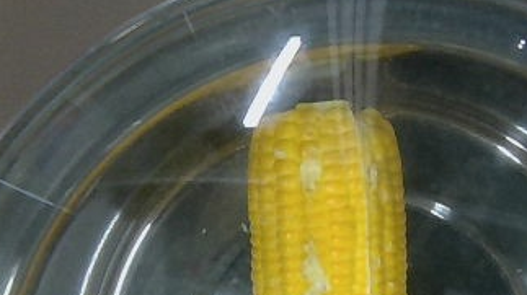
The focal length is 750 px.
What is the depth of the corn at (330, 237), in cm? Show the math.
Physical size: about 4.8 cm
Endpoints: (252, 241), (403, 234)
Size in pixels = sqrt((403 - 252)^2 + (241 - 234)^2) = 151 px
Distance = focal length * physical size / size in pixels = 750 * 4.8 / 151 = 23.8 cm
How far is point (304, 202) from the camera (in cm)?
22.7
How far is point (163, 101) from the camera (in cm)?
20.3
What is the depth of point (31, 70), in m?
0.317
